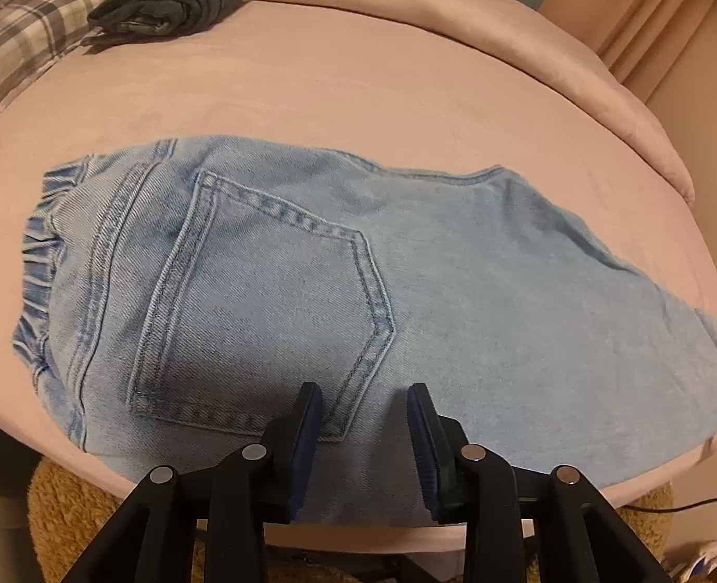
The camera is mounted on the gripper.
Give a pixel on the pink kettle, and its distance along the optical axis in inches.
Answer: This photo doesn't show any pink kettle.
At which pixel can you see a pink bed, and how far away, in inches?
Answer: (x=370, y=98), 9.9 in
